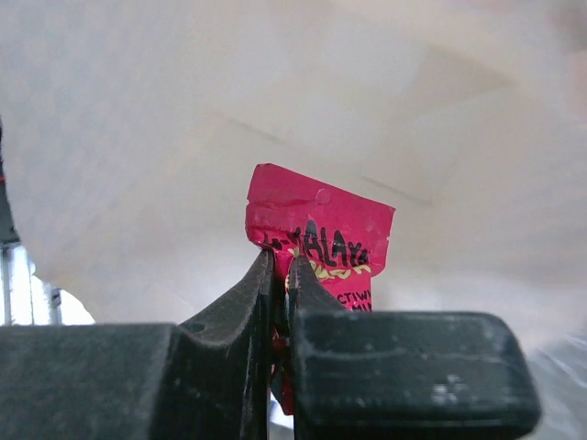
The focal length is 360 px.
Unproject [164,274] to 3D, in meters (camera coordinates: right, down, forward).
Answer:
(-0.118, 0.049, 0.312)

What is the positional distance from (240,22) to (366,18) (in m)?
0.172

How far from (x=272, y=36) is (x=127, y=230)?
335 millimetres

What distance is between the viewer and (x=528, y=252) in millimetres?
418

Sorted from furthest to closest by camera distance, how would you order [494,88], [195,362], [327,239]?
[494,88], [327,239], [195,362]

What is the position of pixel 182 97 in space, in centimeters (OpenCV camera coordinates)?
(-13.7, -14.0, 41.8)

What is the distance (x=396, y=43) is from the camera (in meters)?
0.479

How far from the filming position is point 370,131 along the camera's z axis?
0.460 m

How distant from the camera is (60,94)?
0.380 meters

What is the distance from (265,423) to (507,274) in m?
0.374

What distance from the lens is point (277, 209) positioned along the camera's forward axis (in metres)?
0.146

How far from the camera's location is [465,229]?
0.413 m

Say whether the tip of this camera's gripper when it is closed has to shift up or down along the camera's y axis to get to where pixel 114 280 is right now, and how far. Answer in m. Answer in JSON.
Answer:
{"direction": "down", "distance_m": 0.036}

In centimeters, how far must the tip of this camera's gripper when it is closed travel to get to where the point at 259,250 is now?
19.6

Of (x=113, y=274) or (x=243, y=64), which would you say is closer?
(x=113, y=274)

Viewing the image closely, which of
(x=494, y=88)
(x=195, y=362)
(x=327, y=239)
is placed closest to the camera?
(x=195, y=362)

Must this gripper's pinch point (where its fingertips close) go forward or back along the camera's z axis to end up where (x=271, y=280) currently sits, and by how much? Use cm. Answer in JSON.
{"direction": "back", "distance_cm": 3.4}

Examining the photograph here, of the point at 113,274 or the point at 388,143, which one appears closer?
the point at 113,274

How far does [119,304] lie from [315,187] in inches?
8.68

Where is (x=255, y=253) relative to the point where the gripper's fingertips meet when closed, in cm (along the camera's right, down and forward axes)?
(-3.9, 1.7, 19.0)

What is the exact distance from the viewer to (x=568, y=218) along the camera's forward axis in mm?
461

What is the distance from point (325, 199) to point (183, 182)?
0.242 metres

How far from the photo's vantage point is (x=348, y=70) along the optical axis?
0.480m

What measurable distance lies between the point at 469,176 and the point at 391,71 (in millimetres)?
172

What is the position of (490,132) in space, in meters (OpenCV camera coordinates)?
(0.249, -0.112, 0.470)

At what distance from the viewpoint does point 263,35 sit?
0.497 metres
